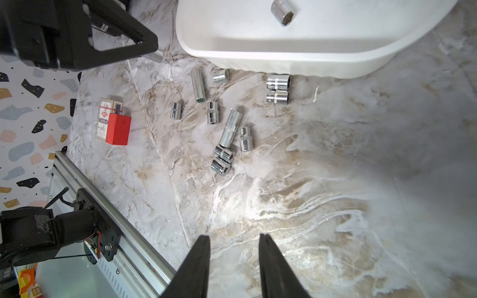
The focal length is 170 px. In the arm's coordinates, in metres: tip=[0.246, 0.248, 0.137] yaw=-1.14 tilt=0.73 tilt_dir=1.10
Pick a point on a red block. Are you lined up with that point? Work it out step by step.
Red block: at (120, 122)
Where the gripper would land if lowered vertically: (286, 201)
Gap right in the picture: about -0.325 m
Gap up in the picture: about 0.120 m
Picture right, in the arm's axes = (cos(yaw), sin(yaw)) = (cos(-1.14), sin(-1.14)) = (0.418, -0.909)
Picture up, in the arm's axes = (-sin(yaw), cos(yaw)) = (0.909, 0.418)
Move = gap right * picture right + gap up * picture up = -0.325 * (0.418, -0.909) + 0.120 * (0.909, 0.418) = (-0.027, 0.346) m
New position = tip + move = (0.246, 0.248) + (-0.027, 0.346) = (0.219, 0.594) m
Length of the move = sqrt((-0.027)^2 + 0.346^2) = 0.347 m
Lined up (within 0.02 m)? 0.347 >= 0.02, so no
